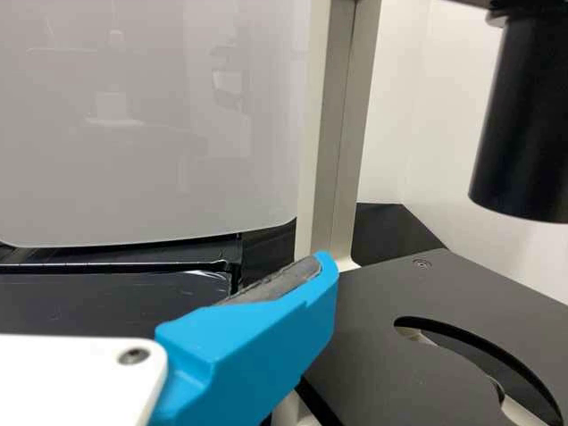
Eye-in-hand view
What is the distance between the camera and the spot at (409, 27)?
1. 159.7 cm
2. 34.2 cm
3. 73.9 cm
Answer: 3
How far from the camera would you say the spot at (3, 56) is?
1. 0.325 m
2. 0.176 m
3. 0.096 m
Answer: 1
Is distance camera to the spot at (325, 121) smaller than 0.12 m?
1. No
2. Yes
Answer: 1
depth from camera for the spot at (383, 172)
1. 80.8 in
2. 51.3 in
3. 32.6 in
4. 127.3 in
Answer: 3
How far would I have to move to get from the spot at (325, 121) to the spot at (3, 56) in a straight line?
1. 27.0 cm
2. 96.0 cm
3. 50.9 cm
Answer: 1
